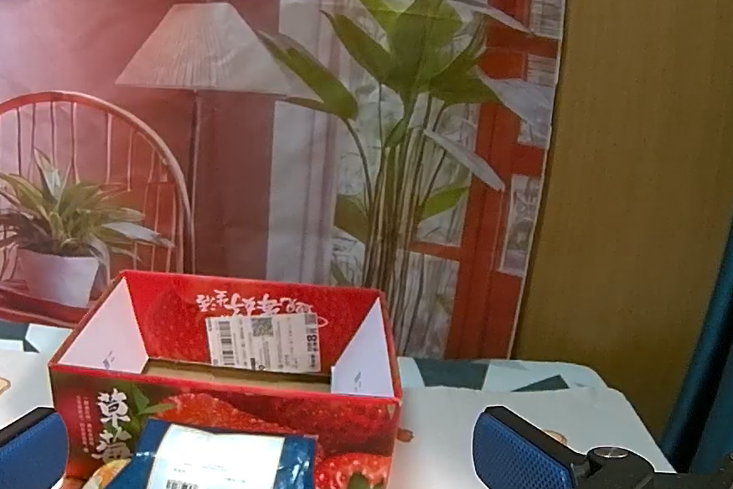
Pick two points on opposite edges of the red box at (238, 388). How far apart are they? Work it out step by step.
Real size ≈ 30.0 cm
Edge pixels: (50, 371), (400, 403)
Size in pixels = √((400 − 50)² + (403 − 371)²) = 351 px
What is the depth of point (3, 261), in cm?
97.2
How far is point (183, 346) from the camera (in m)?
0.75
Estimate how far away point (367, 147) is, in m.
0.85
